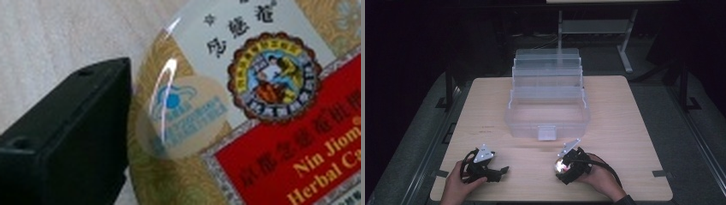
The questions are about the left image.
| the round candy tin at 308,132 camera distance | 7 centimeters. |
| pixel 288,99 camera distance | 7 centimeters. |
| pixel 312,152 camera distance | 7 centimeters. |
| pixel 91,136 camera distance | 8 centimeters. |
| pixel 187,179 camera distance | 7 centimeters. |
| pixel 64,43 camera distance | 12 centimeters. |
| depth to pixel 206,23 | 8 centimeters. |
